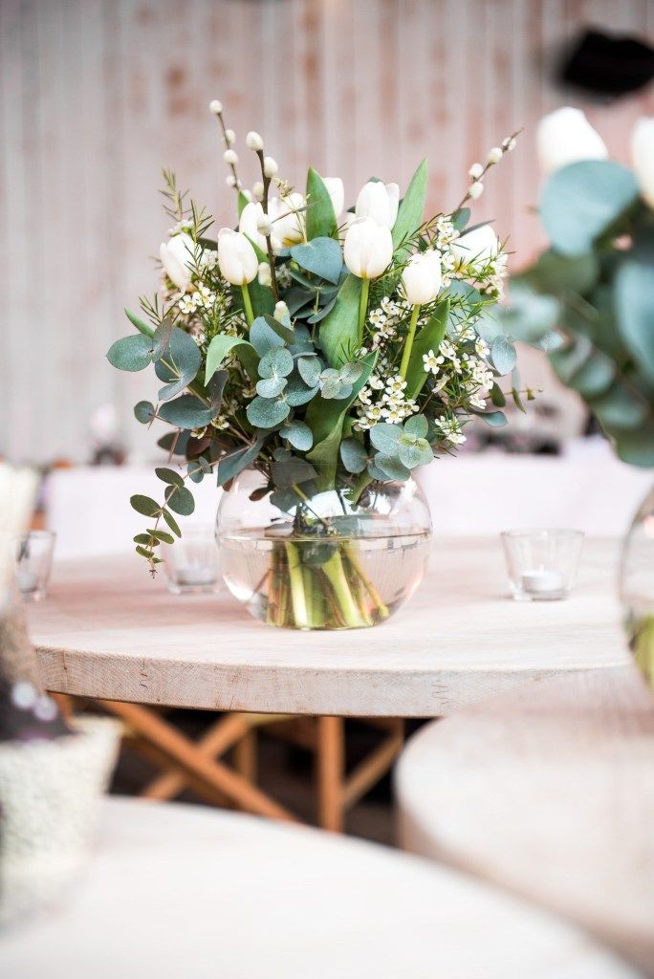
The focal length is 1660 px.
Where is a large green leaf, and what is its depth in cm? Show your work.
Location: (332, 426)
Edges: (318, 488), (367, 354)
Size in the image = √((367 - 318)² + (488 - 354)²) = 143 px
True size ≈ 11.5 cm
Distance from the camera = focal length · true size / size in the image = 1660 · 11.5 / 143 = 133.5 cm
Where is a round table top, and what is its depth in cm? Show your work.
Location: (323, 665)
Edges: (39, 646), (621, 637)
Size in the image = √((621 - 39)² + (646 - 637)²) = 582 px
True size ≈ 46.8 cm
Distance from the camera = focal length · true size / size in the image = 1660 · 46.8 / 582 = 133.5 cm
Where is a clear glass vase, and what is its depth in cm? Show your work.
Location: (324, 553)
Edges: (222, 554), (427, 553)
Size in the image = √((427 - 222)² + (554 - 553)²) = 205 px
True size ≈ 17.1 cm
Distance from the camera = focal length · true size / size in the image = 1660 · 17.1 / 205 = 138.5 cm
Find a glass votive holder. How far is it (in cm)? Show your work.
Location: (541, 563)
Edges: (509, 577), (582, 541)
Size in the image = √((582 - 509)² + (577 - 541)²) = 81 px
True size ≈ 7.6 cm
Distance from the camera = focal length · true size / size in the image = 1660 · 7.6 / 81 = 155.8 cm
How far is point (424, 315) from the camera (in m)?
1.38
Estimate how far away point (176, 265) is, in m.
1.37
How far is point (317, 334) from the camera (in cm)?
134.9
